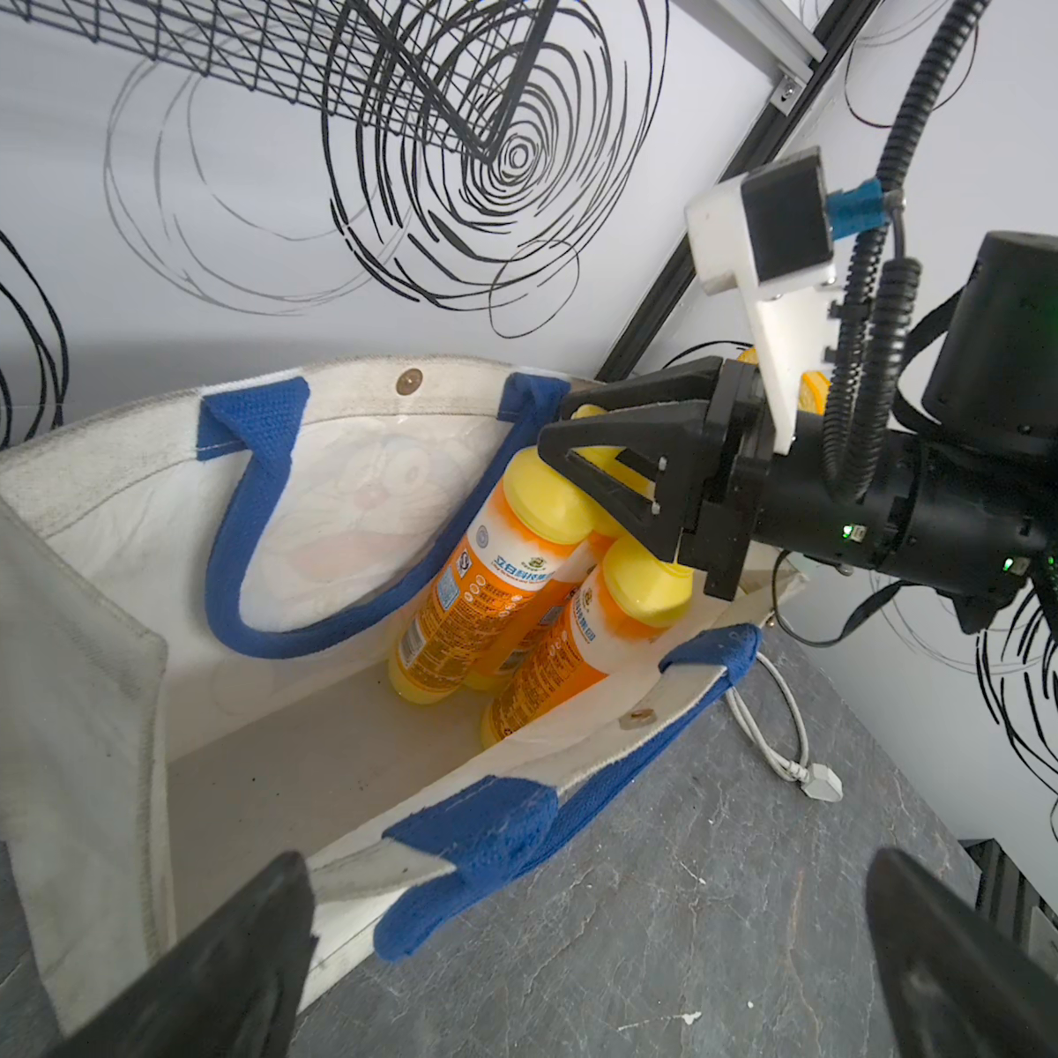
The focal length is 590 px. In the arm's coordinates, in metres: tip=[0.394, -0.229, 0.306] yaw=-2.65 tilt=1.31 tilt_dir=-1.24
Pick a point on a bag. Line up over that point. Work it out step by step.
Bag: pixel (190, 560)
Where the gripper would land: below the image
Gap right in the image ~ -0.102 m
Gap up in the image ~ 0.131 m
Image right, in the arm's axes = (cos(yaw), sin(yaw)) = (cos(-2.65), sin(-2.65)) = (-0.882, -0.472)
Image up, in the arm's axes = (-sin(yaw), cos(yaw)) = (0.472, -0.882)
Move = gap right * image right + gap up * image up = -0.102 * (-0.882, -0.472) + 0.131 * (0.472, -0.882) = (0.152, -0.067) m
Goal = tip + move = (0.394, -0.229) + (0.152, -0.067) = (0.546, -0.296) m
Length of the move = sqrt(0.152**2 + (-0.067)**2) = 0.166 m
Lined up before moving (within 0.02 m)? 0.166 >= 0.02, so no
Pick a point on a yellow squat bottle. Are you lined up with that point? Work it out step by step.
Yellow squat bottle: pixel (532, 526)
Where the gripper would land: below the image
Gap right in the image ~ 0.026 m
Gap up in the image ~ 0.179 m
Image right, in the arm's axes = (cos(yaw), sin(yaw)) = (cos(-2.65), sin(-2.65)) = (-0.882, -0.472)
Image up, in the arm's axes = (-sin(yaw), cos(yaw)) = (0.472, -0.882)
Move = gap right * image right + gap up * image up = 0.026 * (-0.882, -0.472) + 0.179 * (0.472, -0.882) = (0.062, -0.170) m
Goal = tip + move = (0.394, -0.229) + (0.062, -0.170) = (0.456, -0.399) m
Length of the move = sqrt(0.062**2 + (-0.170)**2) = 0.181 m
Lined up (within 0.02 m)? 0.181 >= 0.02, so no
